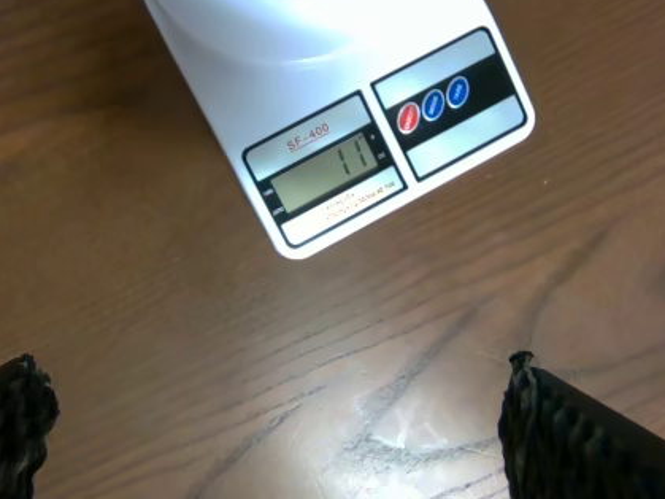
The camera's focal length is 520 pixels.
(1) My hand camera: how far up or down to the scale @ [310, 70] from my aim?
Solution: 2.4 centimeters up.
(2) How far is the scale @ [310, 70] from where the picture was taken?
Solution: Around 25.3 centimeters.
(3) For the next grasp on the scale @ [310, 70], shift left or shift right?
Solution: Right.
